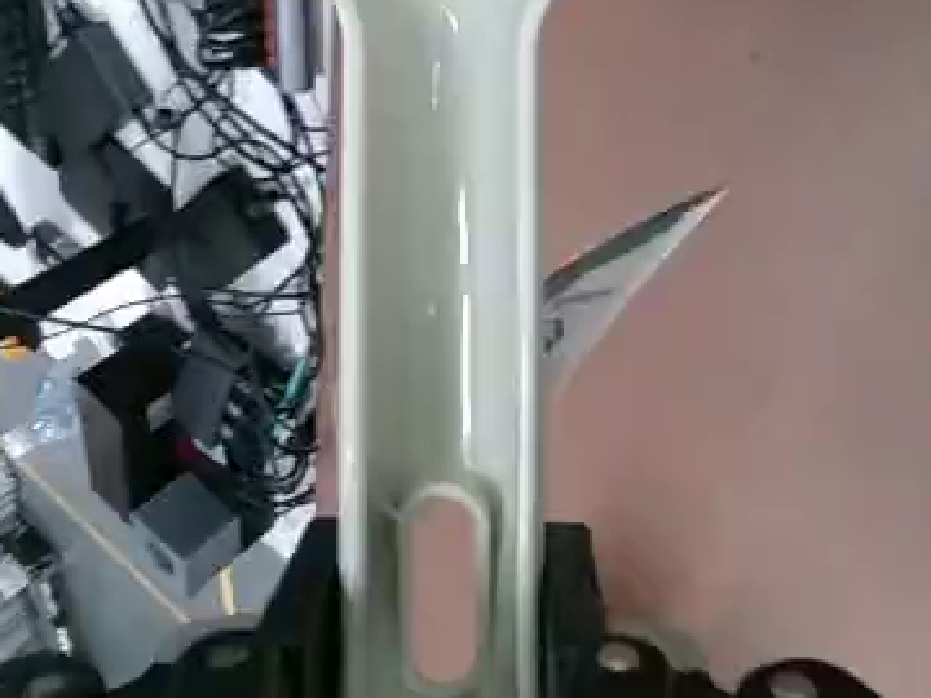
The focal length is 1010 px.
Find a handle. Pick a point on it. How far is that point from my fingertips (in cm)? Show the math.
Where the fingertips would meet: at (453, 572), depth ≈ 15.6 cm
Handle: at (440, 283), depth ≈ 15.3 cm
Ahead = object depth - fingertip depth = 15.3 - 15.6 = -0.3 cm
Right of the fingertips ≈ -0.2 cm
Down from the fingertips ≈ -4.5 cm
Straight-line distance = sqrt(ahead^2 + right^2 + down^2) = sqrt((-0.3)^2 + (-0.2)^2 + (-4.5)^2) = 4.5 cm
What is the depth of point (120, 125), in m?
0.946
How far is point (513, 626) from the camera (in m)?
0.144
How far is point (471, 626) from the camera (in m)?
0.152
